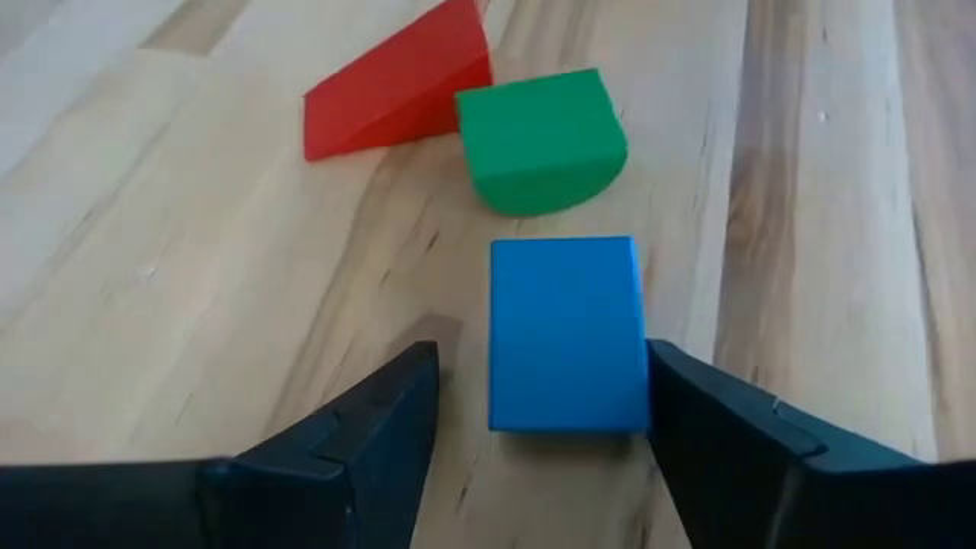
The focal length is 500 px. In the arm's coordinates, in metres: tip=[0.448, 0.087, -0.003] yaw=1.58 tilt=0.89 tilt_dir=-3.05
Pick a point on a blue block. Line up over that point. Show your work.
Blue block: pixel (565, 331)
Spot straight below the gripper: (545, 360)
Error right in the image ≈ 0.004 m
Error up in the image ≈ 0.001 m
Image right, in the arm's axes = (cos(yaw), sin(yaw)) = (cos(1.58), sin(1.58)) = (-0.009, 1.000)
Image up, in the arm's axes = (-sin(yaw), cos(yaw)) = (-1.000, -0.009)
Move = error right × image right + error up × image up = 0.004 × (-0.009, 1.000) + 0.001 × (-1.000, -0.009) = (-0.001, 0.004) m
Target = tip + move = (0.448, 0.087) + (-0.001, 0.004) = (0.447, 0.091) m
Length of the move = √((-0.001)² + 0.004²) = 0.004 m
Lined up already (within 0.02 m)? 0.004 < 0.02, so yes
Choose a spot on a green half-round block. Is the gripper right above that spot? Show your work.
Green half-round block: pixel (543, 138)
Spot straight below the gripper: (545, 360)
Error right in the image ≈ 0.001 m
Error up in the image ≈ 0.052 m
Image right, in the arm's axes = (cos(yaw), sin(yaw)) = (cos(1.58), sin(1.58)) = (-0.009, 1.000)
Image up, in the arm's axes = (-sin(yaw), cos(yaw)) = (-1.000, -0.009)
Move = error right × image right + error up × image up = 0.001 × (-0.009, 1.000) + 0.052 × (-1.000, -0.009) = (-0.052, 0.001) m
Target = tip + move = (0.448, 0.087) + (-0.052, 0.001) = (0.396, 0.088) m
Length of the move = √((-0.052)² + 0.001²) = 0.052 m
Lined up (within 0.02 m)? 0.052 ≥ 0.02, so no
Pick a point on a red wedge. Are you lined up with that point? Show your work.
Red wedge: pixel (400, 93)
Spot straight below the gripper: (545, 360)
Error right in the image ≈ -0.038 m
Error up in the image ≈ 0.076 m
Image right, in the arm's axes = (cos(yaw), sin(yaw)) = (cos(1.58), sin(1.58)) = (-0.009, 1.000)
Image up, in the arm's axes = (-sin(yaw), cos(yaw)) = (-1.000, -0.009)
Move = error right × image right + error up × image up = -0.038 × (-0.009, 1.000) + 0.076 × (-1.000, -0.009) = (-0.076, -0.039) m
Target = tip + move = (0.448, 0.087) + (-0.076, -0.039) = (0.372, 0.048) m
Length of the move = √((-0.076)² + (-0.039)²) = 0.085 m
Lined up (within 0.02 m)? 0.085 ≥ 0.02, so no
